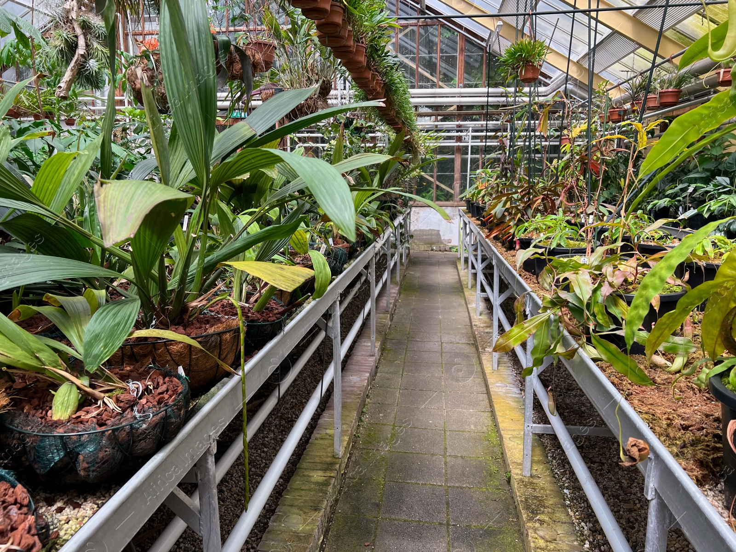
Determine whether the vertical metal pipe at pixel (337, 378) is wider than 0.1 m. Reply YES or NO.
NO.

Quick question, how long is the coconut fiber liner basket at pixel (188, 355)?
Best guess, 0.35 m.

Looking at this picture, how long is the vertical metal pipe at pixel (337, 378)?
Roughly 0.78 m.

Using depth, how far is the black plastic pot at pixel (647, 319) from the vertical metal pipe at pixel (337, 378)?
Roughly 1.47 m in a straight line.

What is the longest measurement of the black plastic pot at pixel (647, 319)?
Looks like 0.31 m.

